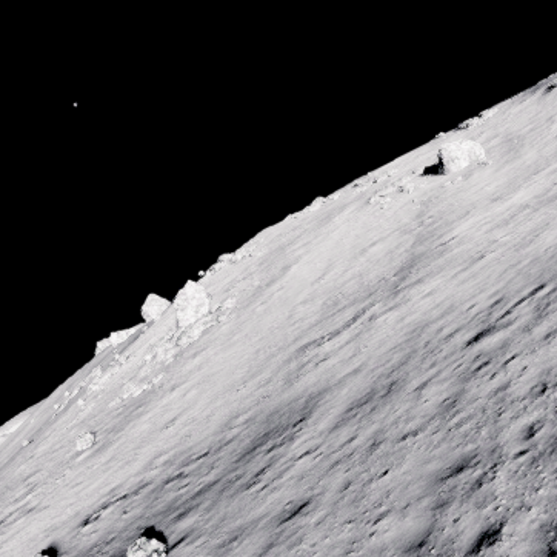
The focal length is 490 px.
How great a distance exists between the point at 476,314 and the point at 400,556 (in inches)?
359

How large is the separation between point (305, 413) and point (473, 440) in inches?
305

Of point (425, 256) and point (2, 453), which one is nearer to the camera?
point (425, 256)

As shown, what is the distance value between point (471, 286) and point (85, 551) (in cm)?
1617

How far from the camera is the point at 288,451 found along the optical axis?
14275 millimetres

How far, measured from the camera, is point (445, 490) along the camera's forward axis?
8378mm

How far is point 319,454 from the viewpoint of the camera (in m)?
12.8

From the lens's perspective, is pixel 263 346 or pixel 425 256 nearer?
pixel 425 256

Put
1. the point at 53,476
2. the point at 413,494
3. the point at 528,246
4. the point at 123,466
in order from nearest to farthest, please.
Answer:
the point at 413,494, the point at 528,246, the point at 123,466, the point at 53,476

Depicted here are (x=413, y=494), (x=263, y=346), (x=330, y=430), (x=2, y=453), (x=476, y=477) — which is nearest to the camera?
(x=476, y=477)

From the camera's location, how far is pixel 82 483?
2477cm

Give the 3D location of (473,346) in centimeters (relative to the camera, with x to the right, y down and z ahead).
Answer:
(533, 189, 1303)

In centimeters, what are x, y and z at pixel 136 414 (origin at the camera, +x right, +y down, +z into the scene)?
(-836, 817, 2980)

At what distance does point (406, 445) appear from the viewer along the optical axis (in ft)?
34.6

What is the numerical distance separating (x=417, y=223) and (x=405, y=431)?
2133cm

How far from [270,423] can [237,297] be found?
21.8 m

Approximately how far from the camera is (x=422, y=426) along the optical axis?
10860 millimetres

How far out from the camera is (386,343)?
1751cm

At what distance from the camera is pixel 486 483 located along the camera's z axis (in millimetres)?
7855

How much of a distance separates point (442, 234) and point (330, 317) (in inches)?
307

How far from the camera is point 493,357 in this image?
38.7 ft

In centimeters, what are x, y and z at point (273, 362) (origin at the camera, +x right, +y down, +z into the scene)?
(-19, 412, 2391)

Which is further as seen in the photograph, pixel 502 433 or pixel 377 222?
pixel 377 222
